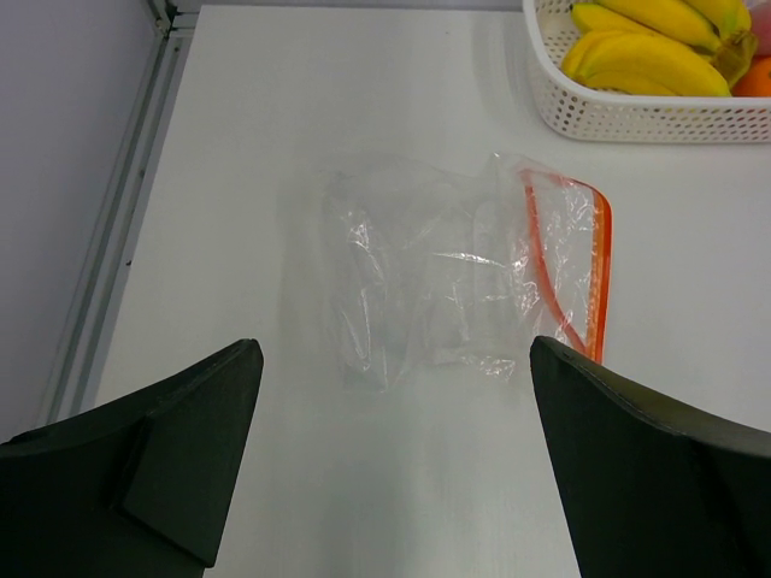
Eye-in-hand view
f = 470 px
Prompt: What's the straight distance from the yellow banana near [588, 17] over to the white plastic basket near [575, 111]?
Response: 134 mm

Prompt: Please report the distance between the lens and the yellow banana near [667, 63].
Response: 479 mm

